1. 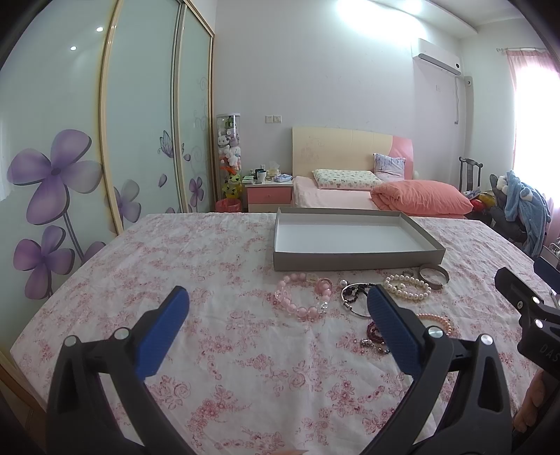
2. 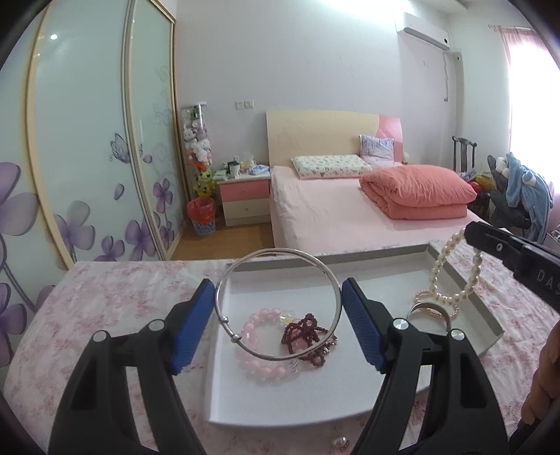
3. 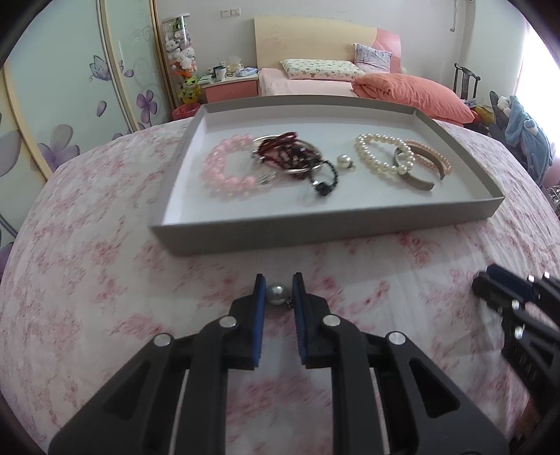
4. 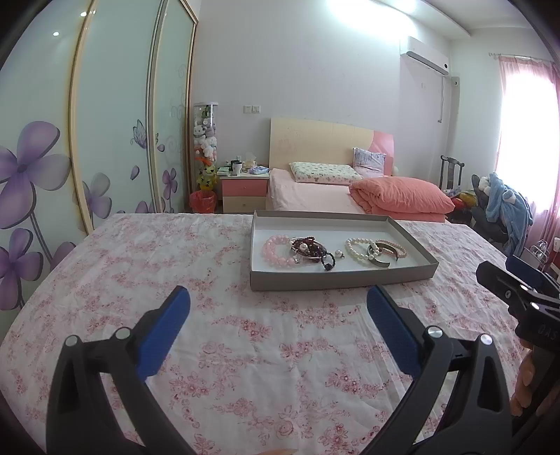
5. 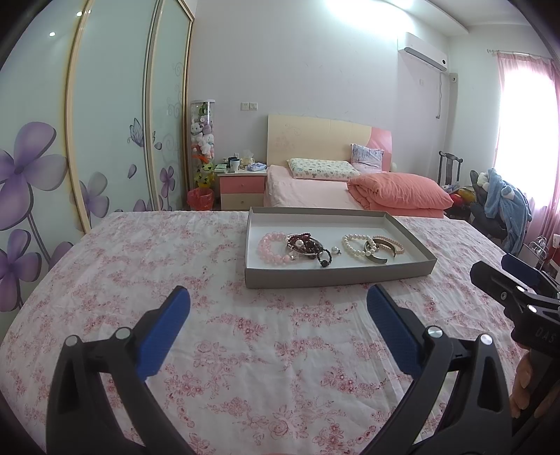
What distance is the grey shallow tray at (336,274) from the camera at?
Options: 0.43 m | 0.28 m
0.28 m
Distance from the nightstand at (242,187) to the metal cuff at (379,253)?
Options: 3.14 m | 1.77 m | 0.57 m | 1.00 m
1.77 m
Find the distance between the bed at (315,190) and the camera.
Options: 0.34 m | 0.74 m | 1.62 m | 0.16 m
1.62 m
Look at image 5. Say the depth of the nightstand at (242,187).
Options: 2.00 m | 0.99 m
2.00 m
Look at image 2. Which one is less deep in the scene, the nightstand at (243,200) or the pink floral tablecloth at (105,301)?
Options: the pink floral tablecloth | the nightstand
the pink floral tablecloth
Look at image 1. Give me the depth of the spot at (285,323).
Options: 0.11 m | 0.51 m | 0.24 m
0.24 m
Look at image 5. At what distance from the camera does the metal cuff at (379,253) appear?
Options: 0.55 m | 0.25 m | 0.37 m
0.37 m
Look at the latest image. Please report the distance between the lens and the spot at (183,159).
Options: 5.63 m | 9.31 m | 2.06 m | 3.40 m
2.06 m
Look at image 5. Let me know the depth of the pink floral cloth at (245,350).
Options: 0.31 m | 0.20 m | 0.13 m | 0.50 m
0.20 m
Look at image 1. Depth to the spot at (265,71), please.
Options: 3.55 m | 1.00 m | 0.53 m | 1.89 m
1.89 m
